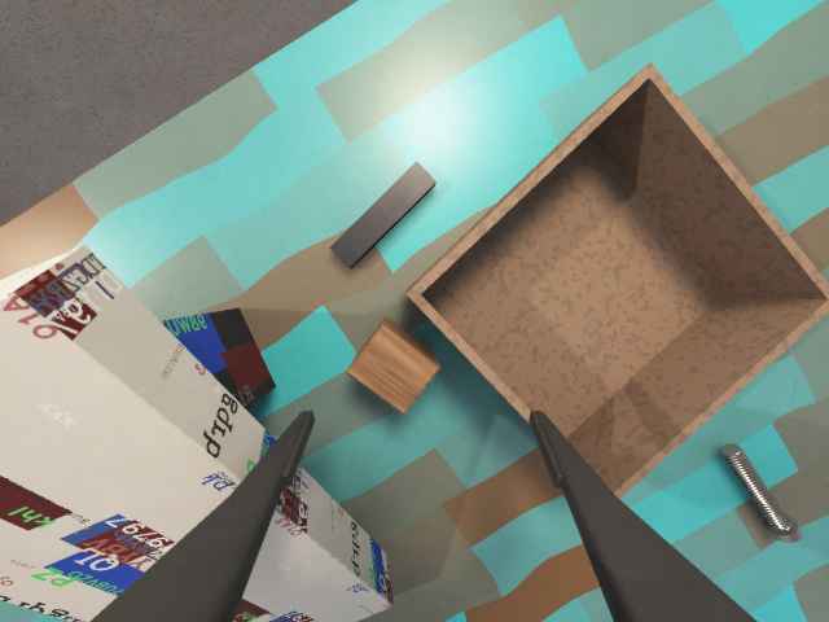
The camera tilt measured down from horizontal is 85°.
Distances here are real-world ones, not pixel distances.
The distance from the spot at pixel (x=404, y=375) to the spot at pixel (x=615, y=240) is 14.2 cm.
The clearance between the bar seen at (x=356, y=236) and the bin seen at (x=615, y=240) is 3.0 cm.
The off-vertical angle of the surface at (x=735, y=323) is 0°.
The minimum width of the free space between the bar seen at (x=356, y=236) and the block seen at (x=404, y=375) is 3.3 cm.
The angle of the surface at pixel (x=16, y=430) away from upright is 61°.
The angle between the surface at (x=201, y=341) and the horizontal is 90°.
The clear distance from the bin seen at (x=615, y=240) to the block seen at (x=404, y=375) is 1.2 cm.
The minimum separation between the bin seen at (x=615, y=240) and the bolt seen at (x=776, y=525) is 6.6 cm.
